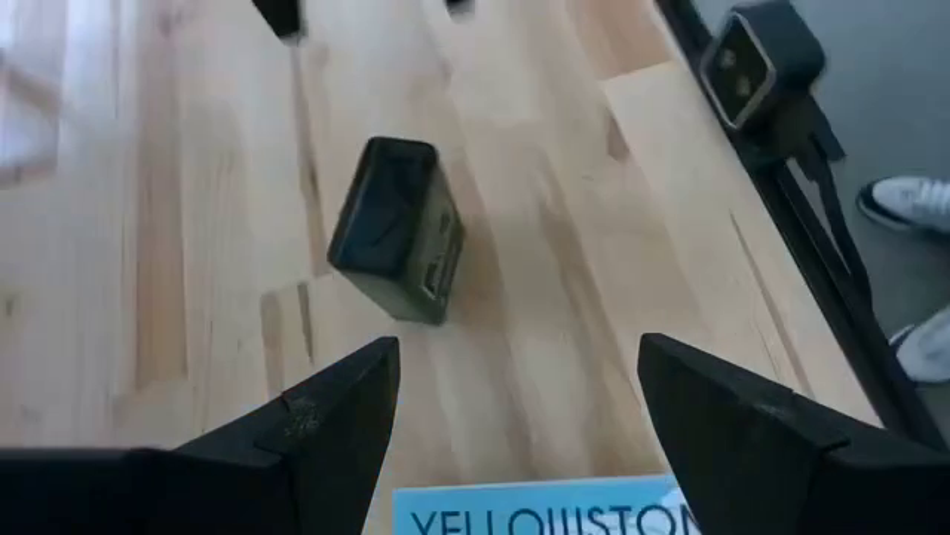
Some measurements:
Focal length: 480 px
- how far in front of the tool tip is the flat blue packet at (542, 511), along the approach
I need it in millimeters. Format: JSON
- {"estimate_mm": 62}
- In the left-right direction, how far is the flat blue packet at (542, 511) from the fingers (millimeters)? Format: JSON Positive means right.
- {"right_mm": 17}
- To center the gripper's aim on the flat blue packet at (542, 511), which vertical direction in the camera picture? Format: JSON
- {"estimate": "down"}
